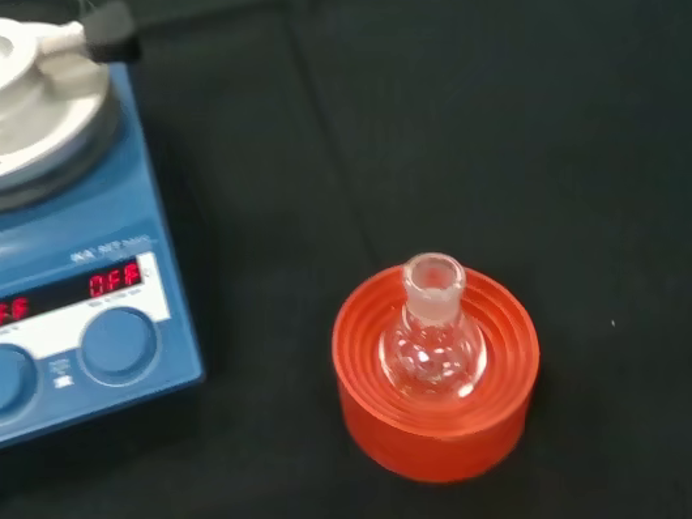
**Estimate the flask's real width, not how big it looks in the image. Reply in plain English.**
The physical width of the flask comes out to 1.5 inches.

**Length of the straight line joining the flask at [432, 343] and the stand at [435, 401]? Reply in plain English.**
The estimated distance from the stand to the flask is 1.2 inches.

